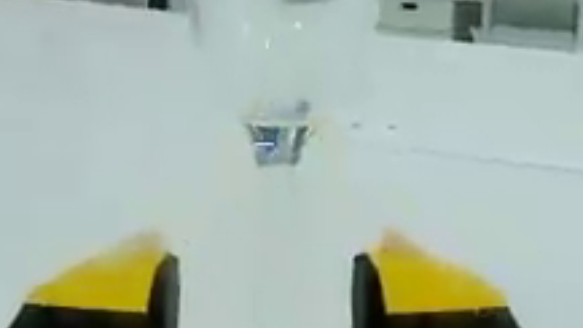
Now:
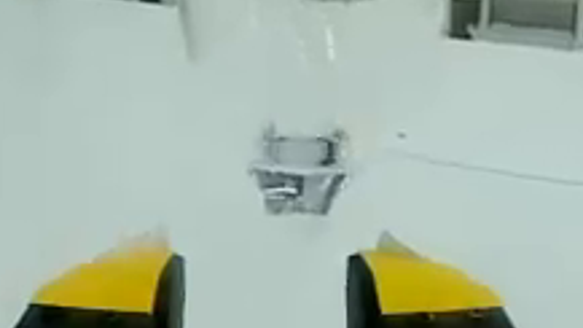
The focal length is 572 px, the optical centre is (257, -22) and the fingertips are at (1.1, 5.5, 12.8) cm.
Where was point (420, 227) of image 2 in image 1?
[422, 220]
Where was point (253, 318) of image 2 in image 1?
[249, 269]
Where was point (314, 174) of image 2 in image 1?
[288, 126]
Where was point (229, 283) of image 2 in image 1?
[229, 242]
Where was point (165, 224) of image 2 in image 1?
[160, 227]
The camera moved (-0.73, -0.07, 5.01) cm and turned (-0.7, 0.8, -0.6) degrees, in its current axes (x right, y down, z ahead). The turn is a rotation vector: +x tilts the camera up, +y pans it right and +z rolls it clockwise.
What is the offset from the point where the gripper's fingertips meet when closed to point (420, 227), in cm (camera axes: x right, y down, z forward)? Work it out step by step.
Match in image 1: (422, 220)
Lens distortion: too large to triangulate
Depth by eye ≈ 32.3 cm
Right of the camera ≈ 10.2 cm
Down from the camera ≈ 15.6 cm
Offset = (right, down, depth) − fingertips = (10.2, 15.6, 32.3) − (1.1, 5.5, 12.8) = (9.1, 10.1, 19.5) cm
Would the fingertips close on that exact spot? no
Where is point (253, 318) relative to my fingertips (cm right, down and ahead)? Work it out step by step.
Match in image 1: (249, 269)
Lens distortion: too large to triangulate
Depth by eye ≈ 23.1 cm
Right of the camera ≈ -0.2 cm
Down from the camera ≈ 15.8 cm
Offset = (right, down, depth) − fingertips = (-0.2, 15.8, 23.1) − (1.1, 5.5, 12.8) = (-1.3, 10.3, 10.3) cm
Would the fingertips close on that exact spot? no
